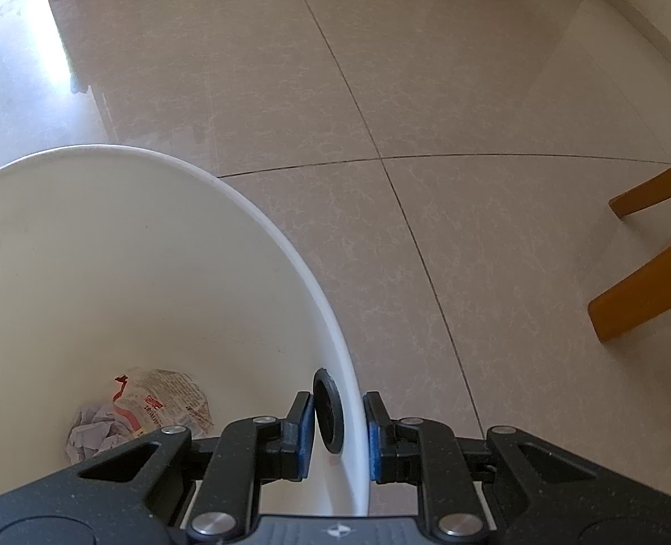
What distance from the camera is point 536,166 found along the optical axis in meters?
0.588

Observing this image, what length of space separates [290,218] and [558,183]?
0.425m

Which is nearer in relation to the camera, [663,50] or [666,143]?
[666,143]

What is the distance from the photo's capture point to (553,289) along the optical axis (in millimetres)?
481

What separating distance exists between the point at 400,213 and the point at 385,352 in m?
0.175

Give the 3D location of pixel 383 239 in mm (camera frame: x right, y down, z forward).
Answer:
(54, -37, 470)

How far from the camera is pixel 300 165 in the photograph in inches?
19.97

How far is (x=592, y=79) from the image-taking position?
32.13 inches

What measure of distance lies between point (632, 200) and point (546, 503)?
2.193 feet

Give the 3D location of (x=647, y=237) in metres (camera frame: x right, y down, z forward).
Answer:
(0.536, -0.073, 0.573)

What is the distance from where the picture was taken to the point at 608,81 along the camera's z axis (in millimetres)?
844

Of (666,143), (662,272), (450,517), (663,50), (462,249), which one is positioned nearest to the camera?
(450,517)

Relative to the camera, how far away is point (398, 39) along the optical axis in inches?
27.67

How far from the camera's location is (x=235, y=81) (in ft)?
1.893

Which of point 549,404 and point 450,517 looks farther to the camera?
point 549,404

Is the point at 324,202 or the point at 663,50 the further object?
the point at 663,50

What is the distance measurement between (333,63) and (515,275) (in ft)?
1.445

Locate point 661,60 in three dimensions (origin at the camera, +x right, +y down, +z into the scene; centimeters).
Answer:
(129.5, -90.9, 114.2)

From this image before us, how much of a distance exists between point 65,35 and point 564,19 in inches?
53.12

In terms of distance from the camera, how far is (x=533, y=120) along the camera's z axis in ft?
2.133

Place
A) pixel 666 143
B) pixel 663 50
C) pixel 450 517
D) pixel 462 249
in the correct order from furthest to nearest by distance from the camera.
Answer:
pixel 663 50
pixel 666 143
pixel 462 249
pixel 450 517

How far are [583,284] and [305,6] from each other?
72.5cm

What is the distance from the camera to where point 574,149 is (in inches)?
25.14
